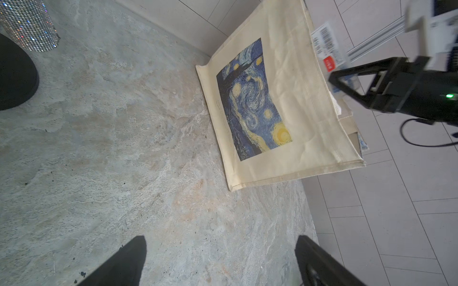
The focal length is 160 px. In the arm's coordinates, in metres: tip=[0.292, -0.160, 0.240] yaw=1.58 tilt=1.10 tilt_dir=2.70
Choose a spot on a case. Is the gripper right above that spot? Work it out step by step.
Case: at (325, 47)
Where the gripper would land: (128, 238)
Offset right in the picture: about 0.203 m
Offset up in the picture: about 0.302 m
Picture right, in the arm's axes = (cos(yaw), sin(yaw)) = (cos(1.58), sin(1.58)) = (-0.009, 1.000)
Picture up, in the arm's axes = (-sin(yaw), cos(yaw)) = (-1.000, -0.009)
Move = offset right * picture right + offset up * picture up = 0.203 * (-0.009, 1.000) + 0.302 * (-1.000, -0.009) = (-0.304, 0.200) m
Target = tip + move = (0.292, -0.160) + (-0.304, 0.200) = (-0.012, 0.040) m
Distance to move = sqrt((-0.304)^2 + 0.200^2) = 0.364 m
Lined up (within 0.02 m)? 0.364 >= 0.02, so no
